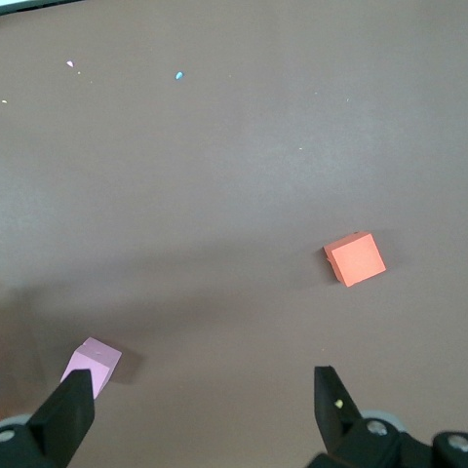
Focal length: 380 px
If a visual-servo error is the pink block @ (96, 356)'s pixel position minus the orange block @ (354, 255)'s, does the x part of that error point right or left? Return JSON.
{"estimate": "left"}
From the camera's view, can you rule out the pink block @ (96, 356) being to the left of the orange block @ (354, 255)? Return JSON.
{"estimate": "no"}
